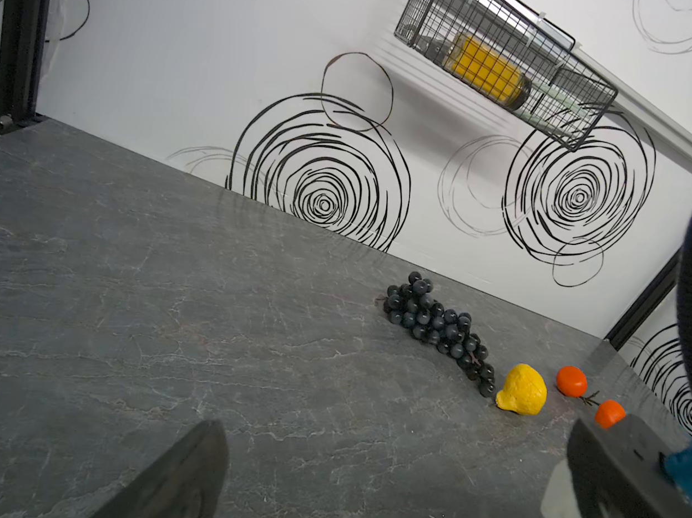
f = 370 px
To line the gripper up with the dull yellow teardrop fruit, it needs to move 0.154 m right.
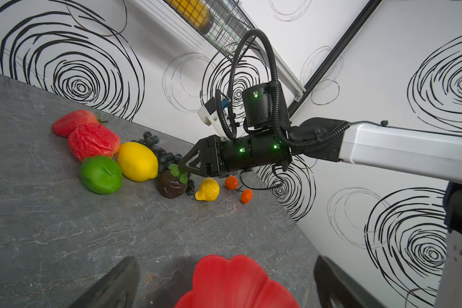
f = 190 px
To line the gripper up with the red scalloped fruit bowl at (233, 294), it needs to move 0.013 m right.
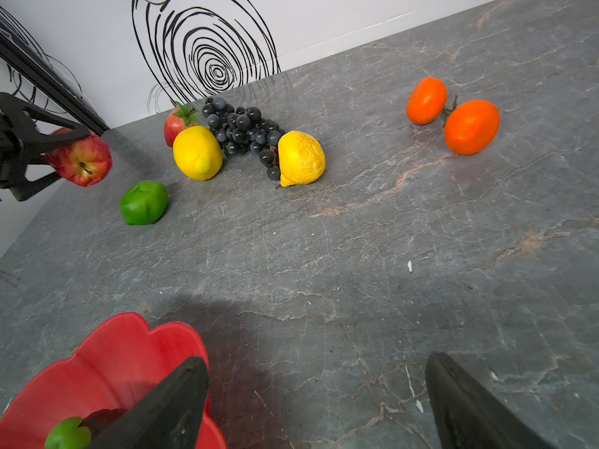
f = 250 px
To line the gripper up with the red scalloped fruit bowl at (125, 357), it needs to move 0.166 m left.
